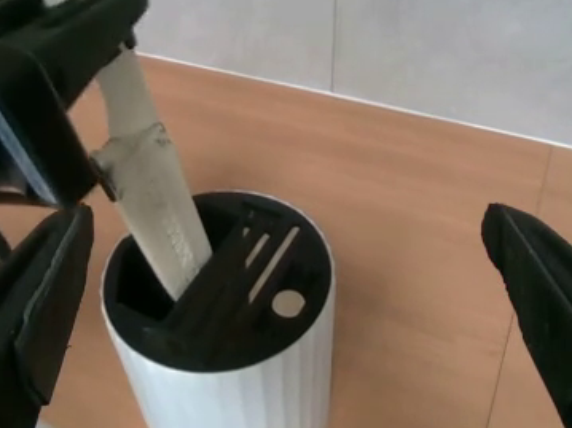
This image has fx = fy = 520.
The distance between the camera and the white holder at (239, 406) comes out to 30.4 centimeters.
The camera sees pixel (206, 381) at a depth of 28.4 centimeters.
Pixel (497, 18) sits 66.5 centimeters from the camera.
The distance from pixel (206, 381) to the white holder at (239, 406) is 3.4 centimeters.
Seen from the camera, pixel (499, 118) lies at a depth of 75.3 centimeters.
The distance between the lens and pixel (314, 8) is 75.1 centimeters.
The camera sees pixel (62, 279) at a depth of 9.8 centimeters.
